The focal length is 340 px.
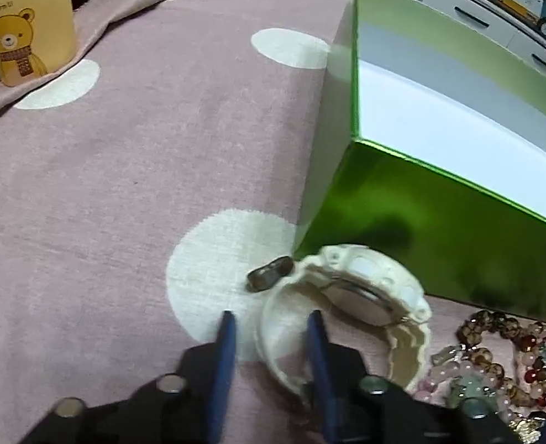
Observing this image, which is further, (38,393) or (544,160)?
(544,160)

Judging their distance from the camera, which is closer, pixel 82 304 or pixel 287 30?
pixel 82 304

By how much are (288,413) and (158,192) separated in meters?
0.11

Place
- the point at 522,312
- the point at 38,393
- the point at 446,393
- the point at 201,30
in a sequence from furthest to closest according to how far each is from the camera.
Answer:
1. the point at 201,30
2. the point at 522,312
3. the point at 446,393
4. the point at 38,393

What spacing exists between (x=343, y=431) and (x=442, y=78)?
0.936ft

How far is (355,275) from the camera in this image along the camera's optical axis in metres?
0.11

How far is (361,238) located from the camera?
12.5cm

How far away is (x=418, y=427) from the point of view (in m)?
0.06

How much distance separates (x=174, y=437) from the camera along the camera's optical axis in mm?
64

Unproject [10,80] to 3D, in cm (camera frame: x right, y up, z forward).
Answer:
(-18.7, 10.4, 17.4)

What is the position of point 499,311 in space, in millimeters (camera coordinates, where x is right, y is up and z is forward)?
(125, -48, 152)

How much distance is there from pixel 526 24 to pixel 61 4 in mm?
2222

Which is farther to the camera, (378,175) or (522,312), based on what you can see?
(522,312)

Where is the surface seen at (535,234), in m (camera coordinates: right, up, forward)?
(0.097, -0.004, 0.099)

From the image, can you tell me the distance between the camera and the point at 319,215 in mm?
119

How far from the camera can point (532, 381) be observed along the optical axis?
12.5 centimetres

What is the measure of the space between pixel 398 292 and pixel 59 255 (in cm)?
13.8

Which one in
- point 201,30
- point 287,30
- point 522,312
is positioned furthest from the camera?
point 287,30

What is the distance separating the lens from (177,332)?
123mm

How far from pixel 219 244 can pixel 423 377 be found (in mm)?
109

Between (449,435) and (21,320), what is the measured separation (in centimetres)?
15.5

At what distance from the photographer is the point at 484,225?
0.337ft

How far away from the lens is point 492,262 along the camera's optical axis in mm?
119
